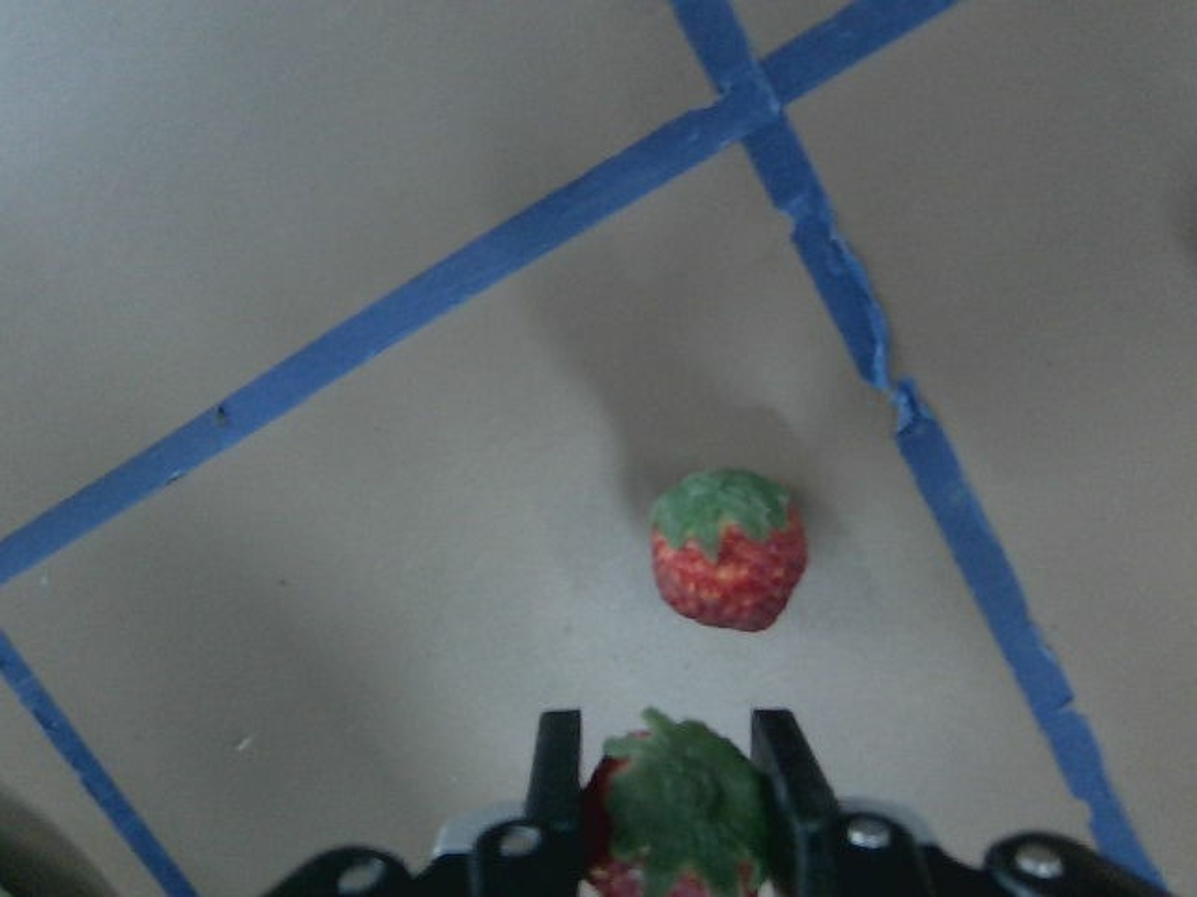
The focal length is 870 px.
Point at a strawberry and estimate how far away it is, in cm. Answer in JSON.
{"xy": [730, 541], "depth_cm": 16.4}
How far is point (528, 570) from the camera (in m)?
0.202
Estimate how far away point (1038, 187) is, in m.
0.164
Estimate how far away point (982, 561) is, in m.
0.185
